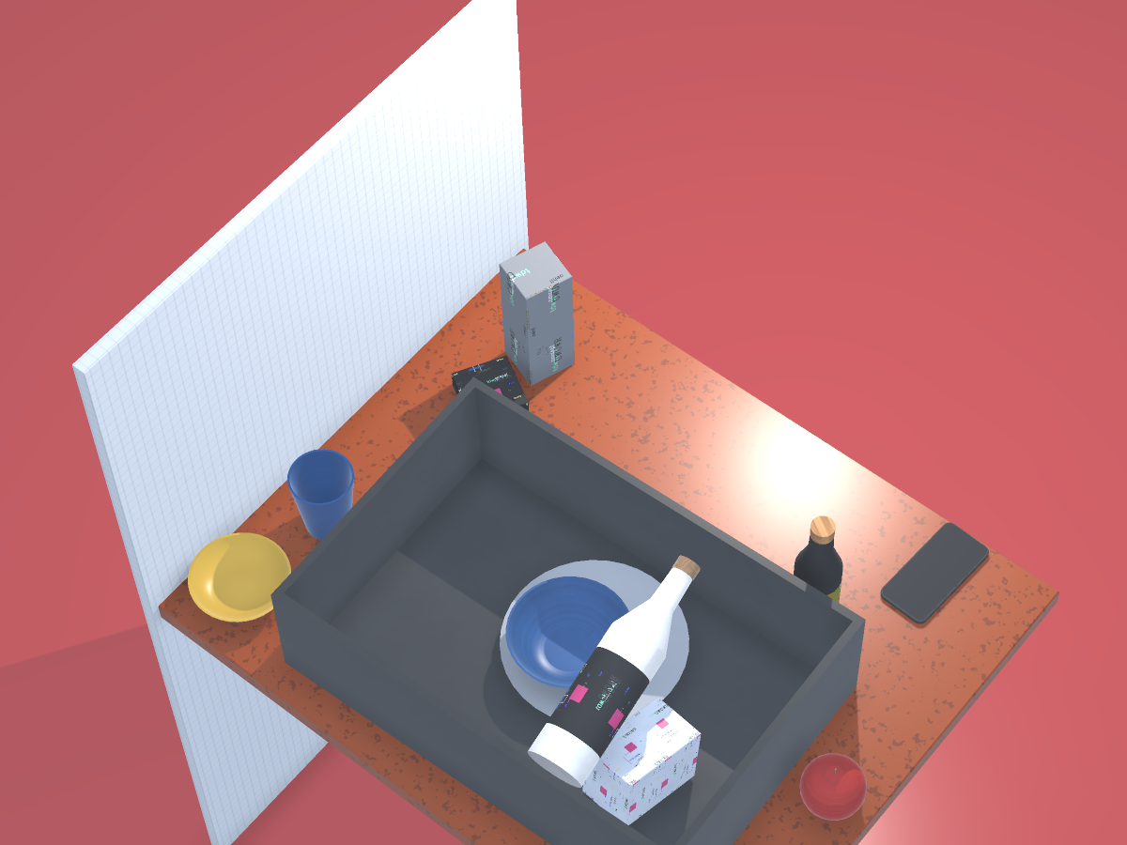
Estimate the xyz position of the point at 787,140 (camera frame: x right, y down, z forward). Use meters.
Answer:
(0.395, -0.498, 4.935)

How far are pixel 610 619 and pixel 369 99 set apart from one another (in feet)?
2.37

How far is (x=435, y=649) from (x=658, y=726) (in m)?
0.34

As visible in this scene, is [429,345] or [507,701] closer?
[507,701]

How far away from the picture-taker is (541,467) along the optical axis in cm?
360.6

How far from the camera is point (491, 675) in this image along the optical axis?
11.554ft

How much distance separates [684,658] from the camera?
350.6 cm

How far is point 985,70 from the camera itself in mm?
5015

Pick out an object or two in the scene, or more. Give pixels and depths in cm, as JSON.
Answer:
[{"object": "bowl", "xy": [561, 627], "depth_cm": 354.9}, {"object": "bottle", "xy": [610, 683], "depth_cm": 329.5}]

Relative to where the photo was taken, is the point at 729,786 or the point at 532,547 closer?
the point at 729,786

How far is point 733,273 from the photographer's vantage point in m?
4.78

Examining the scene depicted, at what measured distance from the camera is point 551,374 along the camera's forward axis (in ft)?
12.39

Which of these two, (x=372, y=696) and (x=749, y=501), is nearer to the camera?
(x=372, y=696)

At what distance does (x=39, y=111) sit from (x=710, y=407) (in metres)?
1.78

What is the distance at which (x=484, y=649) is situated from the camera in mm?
3543

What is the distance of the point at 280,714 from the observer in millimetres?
4089

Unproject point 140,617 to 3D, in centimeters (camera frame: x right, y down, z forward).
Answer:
(-66.9, 30.8, 442.2)

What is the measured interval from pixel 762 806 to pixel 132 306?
1792 millimetres
